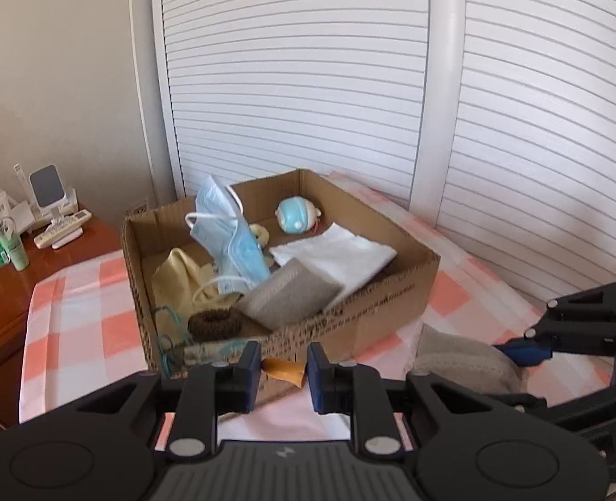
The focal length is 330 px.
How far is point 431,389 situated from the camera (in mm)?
82

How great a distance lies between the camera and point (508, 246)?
17.43 inches

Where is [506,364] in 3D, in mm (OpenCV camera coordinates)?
(117, 64, 161)

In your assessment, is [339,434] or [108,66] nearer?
[339,434]

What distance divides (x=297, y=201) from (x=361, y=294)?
7.58 inches

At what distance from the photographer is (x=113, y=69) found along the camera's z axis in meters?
0.701

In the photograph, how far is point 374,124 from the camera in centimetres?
53.2

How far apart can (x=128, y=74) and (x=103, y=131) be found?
0.586 feet

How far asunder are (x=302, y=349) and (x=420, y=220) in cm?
33.4

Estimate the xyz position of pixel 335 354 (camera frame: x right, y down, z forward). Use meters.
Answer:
(0.023, 0.085, 0.263)

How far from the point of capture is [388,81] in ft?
1.556

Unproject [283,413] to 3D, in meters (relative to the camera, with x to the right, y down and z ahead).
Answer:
(-0.018, 0.130, 0.243)

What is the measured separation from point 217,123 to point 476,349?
0.771 m

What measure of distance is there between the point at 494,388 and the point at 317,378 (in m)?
0.114

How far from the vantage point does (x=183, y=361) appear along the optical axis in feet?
0.799

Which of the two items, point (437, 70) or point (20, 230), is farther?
point (20, 230)

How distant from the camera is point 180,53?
2.341ft

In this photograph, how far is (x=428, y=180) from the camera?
0.479 meters

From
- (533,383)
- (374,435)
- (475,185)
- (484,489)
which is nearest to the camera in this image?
(484,489)

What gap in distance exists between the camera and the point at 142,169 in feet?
2.996

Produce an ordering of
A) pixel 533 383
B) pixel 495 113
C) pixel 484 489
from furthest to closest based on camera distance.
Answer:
pixel 495 113 → pixel 533 383 → pixel 484 489

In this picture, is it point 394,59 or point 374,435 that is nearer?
point 374,435

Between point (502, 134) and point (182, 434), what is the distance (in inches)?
18.73
